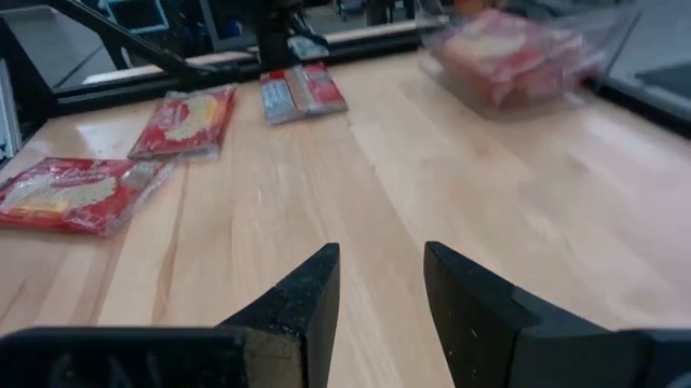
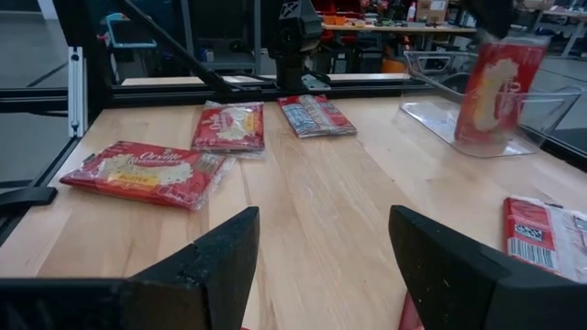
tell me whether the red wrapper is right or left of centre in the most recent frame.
Left.
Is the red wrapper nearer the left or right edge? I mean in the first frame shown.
Right.
